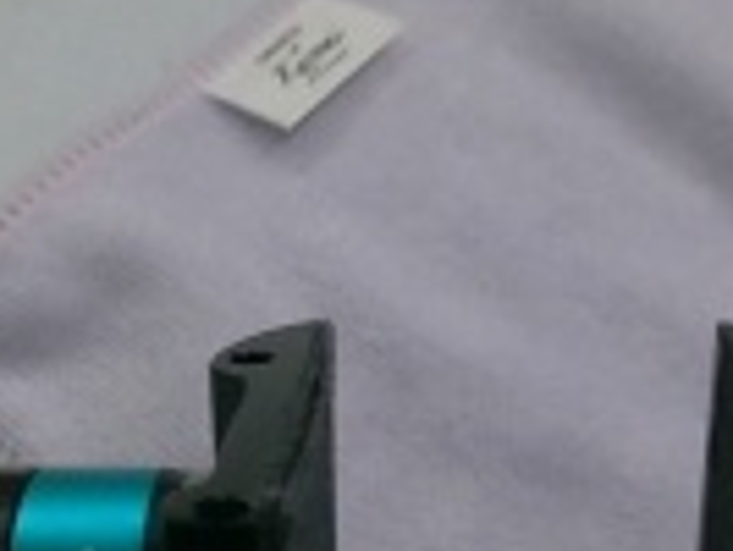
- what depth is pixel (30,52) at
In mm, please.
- 195 mm
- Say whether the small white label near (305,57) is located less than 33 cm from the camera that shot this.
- Yes
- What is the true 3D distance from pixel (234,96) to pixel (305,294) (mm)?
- 39 mm
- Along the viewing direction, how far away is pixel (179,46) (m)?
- 0.196 m
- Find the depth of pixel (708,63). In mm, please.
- 196 mm
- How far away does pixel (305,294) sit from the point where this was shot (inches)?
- 6.6 in
